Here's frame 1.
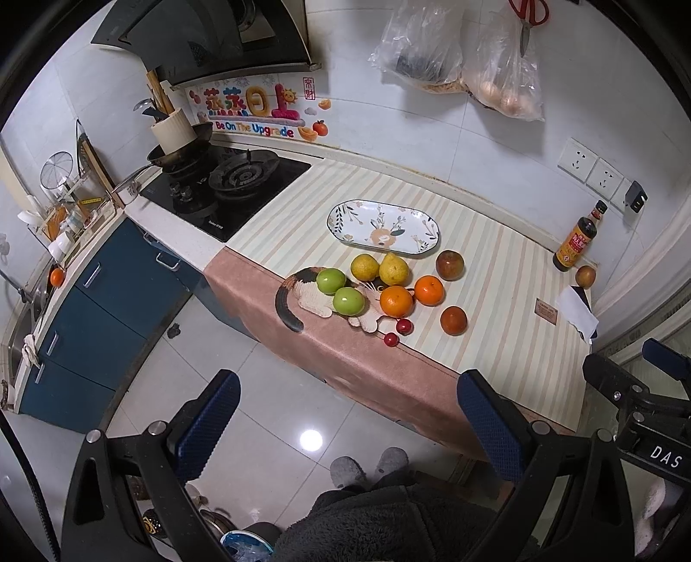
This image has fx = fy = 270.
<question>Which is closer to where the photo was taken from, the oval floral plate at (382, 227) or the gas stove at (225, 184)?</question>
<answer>The oval floral plate</answer>
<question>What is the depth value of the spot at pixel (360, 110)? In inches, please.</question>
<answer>Approx. 24.6 inches</answer>
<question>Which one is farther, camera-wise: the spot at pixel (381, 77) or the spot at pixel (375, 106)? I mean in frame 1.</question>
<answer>The spot at pixel (375, 106)</answer>
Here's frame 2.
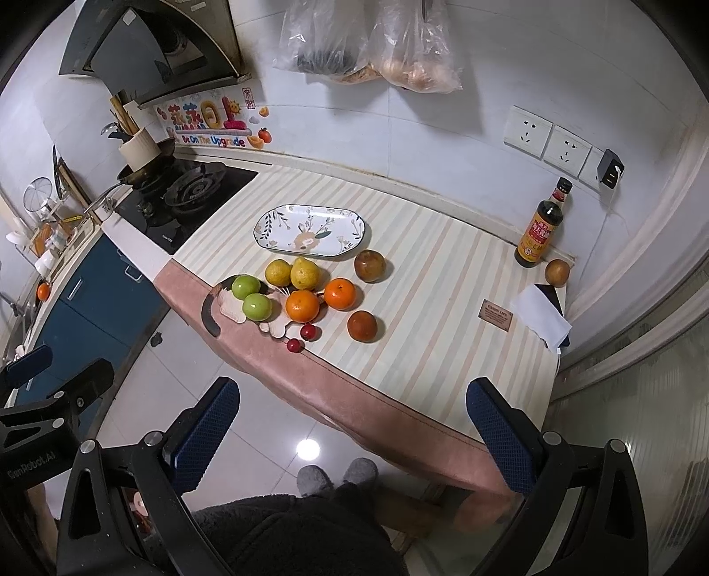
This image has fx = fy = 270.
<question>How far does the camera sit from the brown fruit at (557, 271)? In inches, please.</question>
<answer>Approx. 19.8 inches</answer>
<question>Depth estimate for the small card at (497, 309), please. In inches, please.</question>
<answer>Approx. 20.4 inches</answer>
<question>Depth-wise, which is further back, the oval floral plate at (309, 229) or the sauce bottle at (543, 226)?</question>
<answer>The oval floral plate</answer>
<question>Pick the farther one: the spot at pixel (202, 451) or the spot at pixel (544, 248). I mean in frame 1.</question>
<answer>The spot at pixel (544, 248)</answer>
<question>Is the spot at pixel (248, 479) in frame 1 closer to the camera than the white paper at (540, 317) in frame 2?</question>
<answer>Nope</answer>
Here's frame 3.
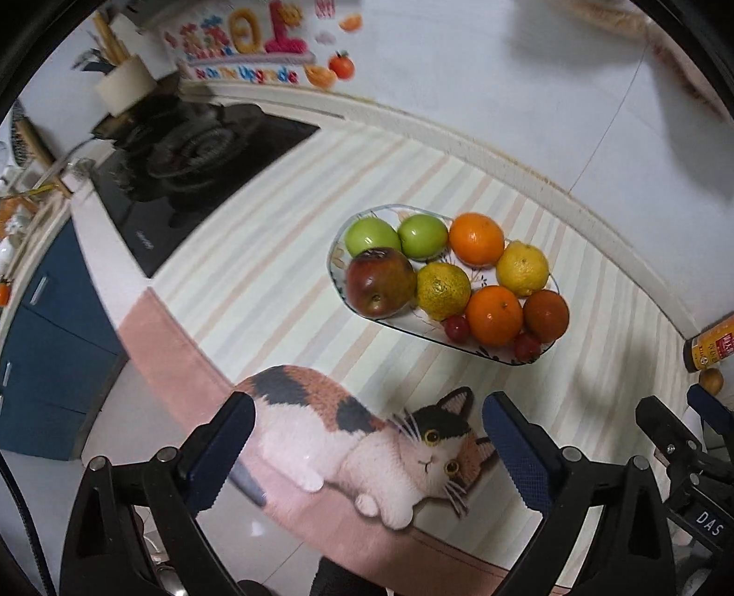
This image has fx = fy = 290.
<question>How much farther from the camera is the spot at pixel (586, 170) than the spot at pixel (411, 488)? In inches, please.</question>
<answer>Approx. 2.4 inches</answer>
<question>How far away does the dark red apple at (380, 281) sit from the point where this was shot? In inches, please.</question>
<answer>Approx. 9.5 inches</answer>
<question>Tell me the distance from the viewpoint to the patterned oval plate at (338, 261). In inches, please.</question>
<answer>Approx. 12.1 inches</answer>
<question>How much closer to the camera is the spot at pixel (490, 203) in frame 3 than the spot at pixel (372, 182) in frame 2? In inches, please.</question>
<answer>12.9 inches</answer>
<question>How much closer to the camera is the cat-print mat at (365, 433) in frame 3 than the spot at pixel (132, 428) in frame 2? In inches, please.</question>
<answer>33.0 inches</answer>
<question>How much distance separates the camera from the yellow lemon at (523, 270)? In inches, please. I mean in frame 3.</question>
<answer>Approx. 10.2 inches</answer>
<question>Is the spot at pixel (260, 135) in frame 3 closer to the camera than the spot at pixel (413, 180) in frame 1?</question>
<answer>Yep</answer>
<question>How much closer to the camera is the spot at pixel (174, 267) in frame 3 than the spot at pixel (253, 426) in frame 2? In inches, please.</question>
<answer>31.0 inches</answer>
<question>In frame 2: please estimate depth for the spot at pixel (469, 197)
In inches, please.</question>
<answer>Approx. 23.4 inches</answer>
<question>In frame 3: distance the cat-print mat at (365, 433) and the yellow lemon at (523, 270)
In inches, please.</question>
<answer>Approx. 8.9 inches</answer>
